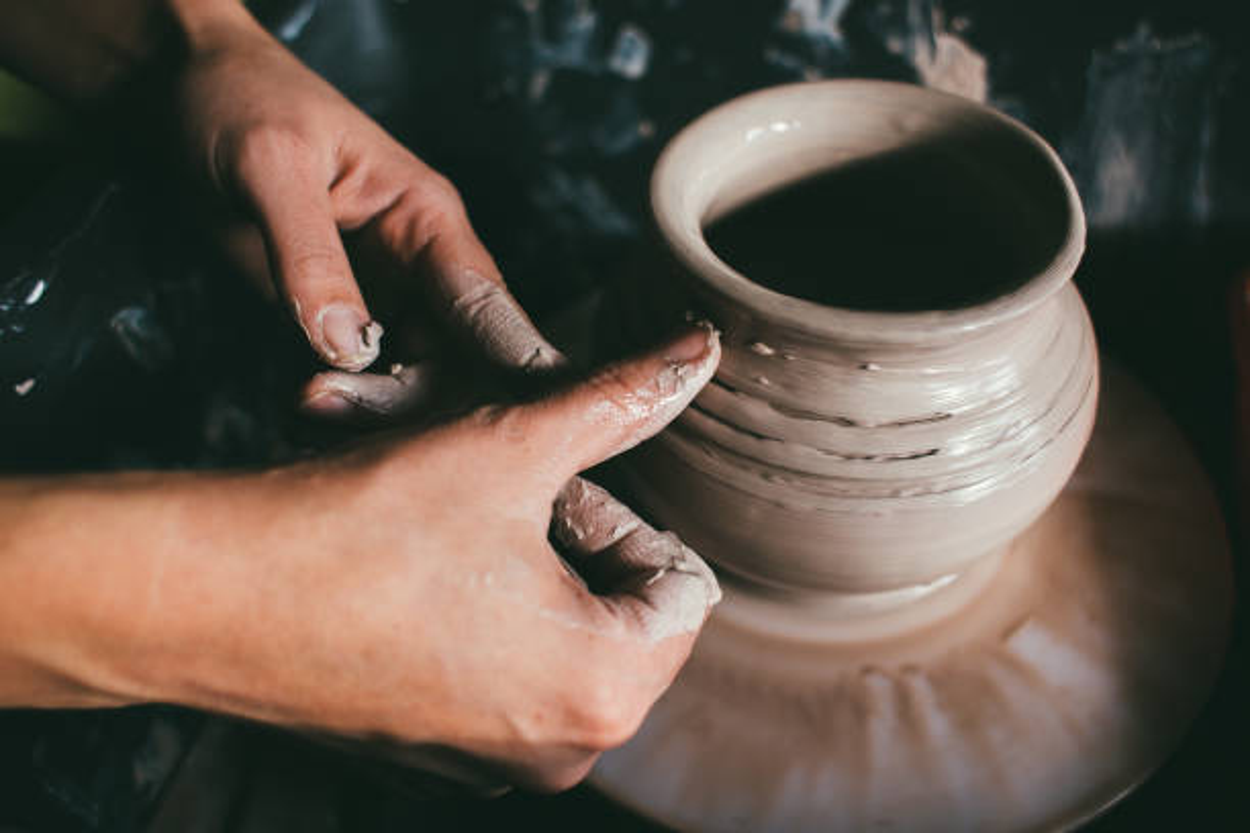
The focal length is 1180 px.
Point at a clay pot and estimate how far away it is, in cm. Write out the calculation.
Location: (869, 384)
Edges: (848, 601), (893, 86)
Size in the image = sqrt((893 - 848)^2 + (601 - 86)^2) = 517 px
Actual size ≈ 16.5 cm
Depth = focal length * actual size / size in the image = 1180 * 16.5 / 517 = 37.7 cm
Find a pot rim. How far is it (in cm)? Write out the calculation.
Location: (850, 317)
Edges: (650, 199), (1079, 260)
Size in the image = sqrt((1079 - 650)^2 + (260 - 199)^2) = 433 px
Actual size ≈ 12.6 cm
Depth = focal length * actual size / size in the image = 1180 * 12.6 / 433 = 34.3 cm
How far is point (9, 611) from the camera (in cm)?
30.5
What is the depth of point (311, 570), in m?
0.313
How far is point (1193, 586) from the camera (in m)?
0.460
